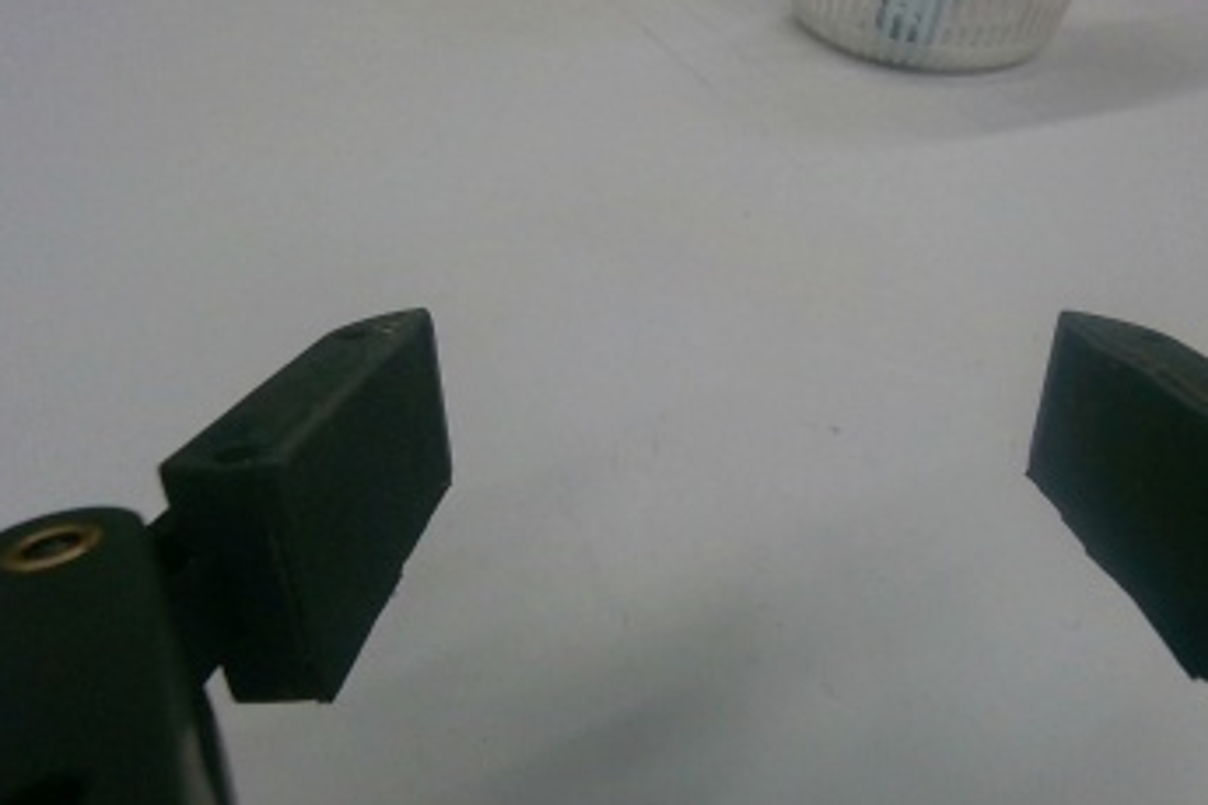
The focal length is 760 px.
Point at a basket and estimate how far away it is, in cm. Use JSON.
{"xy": [933, 22], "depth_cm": 30.1}
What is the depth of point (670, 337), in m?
0.188
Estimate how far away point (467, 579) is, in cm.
13.7
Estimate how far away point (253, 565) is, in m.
0.067
